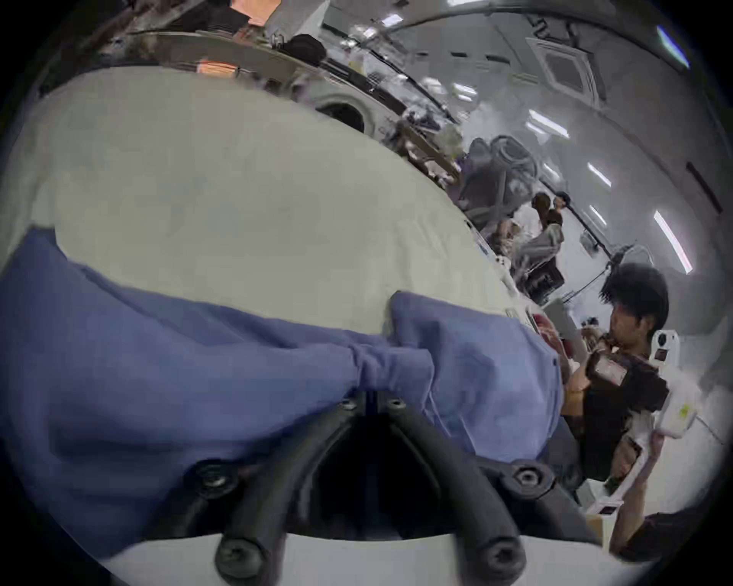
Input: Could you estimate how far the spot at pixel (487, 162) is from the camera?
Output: The camera is 1.024 m from the spot at pixel (487, 162).
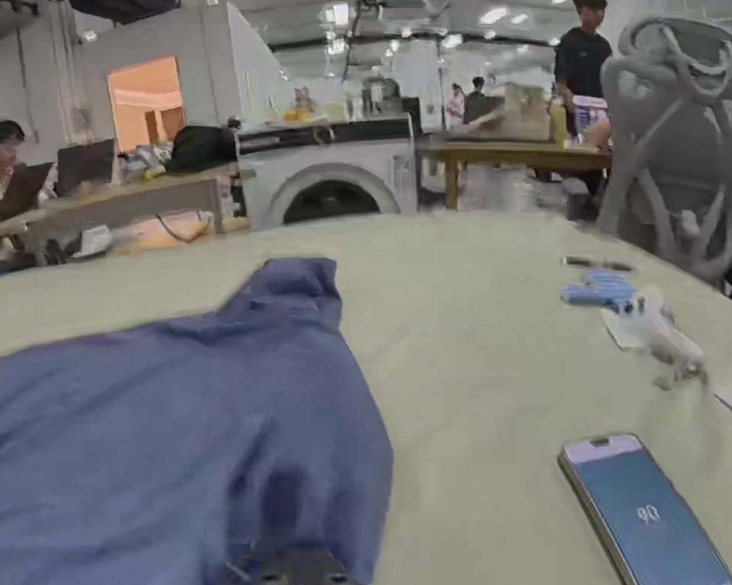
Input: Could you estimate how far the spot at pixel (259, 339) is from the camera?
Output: The camera is 0.444 m from the spot at pixel (259, 339).
